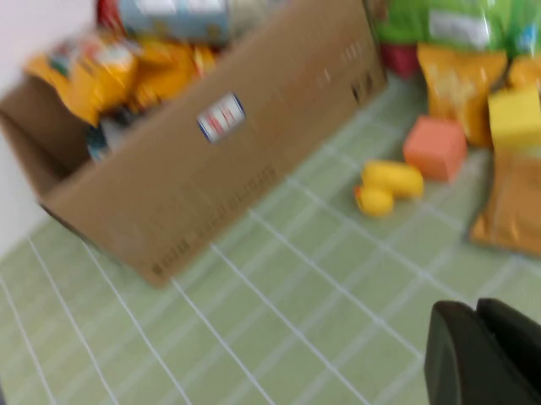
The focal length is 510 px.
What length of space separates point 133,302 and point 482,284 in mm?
305

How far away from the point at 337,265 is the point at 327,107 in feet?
0.497

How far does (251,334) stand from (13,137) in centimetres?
28.1

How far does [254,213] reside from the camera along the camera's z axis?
49.1 centimetres

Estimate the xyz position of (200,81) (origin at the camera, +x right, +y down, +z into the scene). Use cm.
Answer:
(-4.9, -9.5, 37.8)

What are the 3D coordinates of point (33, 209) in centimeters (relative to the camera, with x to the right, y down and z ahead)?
(-27.3, 0.0, 60.1)

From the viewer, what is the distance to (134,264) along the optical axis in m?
0.440

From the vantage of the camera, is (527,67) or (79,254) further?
(79,254)

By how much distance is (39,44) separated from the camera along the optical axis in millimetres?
507

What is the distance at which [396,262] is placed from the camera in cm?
40.2

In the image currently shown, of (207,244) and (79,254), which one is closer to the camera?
(207,244)

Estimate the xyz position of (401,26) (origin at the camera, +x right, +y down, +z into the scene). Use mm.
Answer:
(120, -164, 461)

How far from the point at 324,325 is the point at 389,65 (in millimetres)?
274

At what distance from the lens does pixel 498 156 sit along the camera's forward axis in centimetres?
41.0

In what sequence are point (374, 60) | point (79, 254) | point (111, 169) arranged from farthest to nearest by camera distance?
point (79, 254) > point (374, 60) > point (111, 169)

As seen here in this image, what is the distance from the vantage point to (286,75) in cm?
42.3

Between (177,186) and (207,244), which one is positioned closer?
(177,186)

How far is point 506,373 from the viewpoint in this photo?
3.17 inches

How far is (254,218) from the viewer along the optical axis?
0.487 meters

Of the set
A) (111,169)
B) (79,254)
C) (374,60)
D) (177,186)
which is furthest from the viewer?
(79,254)

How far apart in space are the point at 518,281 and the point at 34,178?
1.204 ft

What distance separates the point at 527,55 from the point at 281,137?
0.206m

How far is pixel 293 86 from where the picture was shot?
434mm
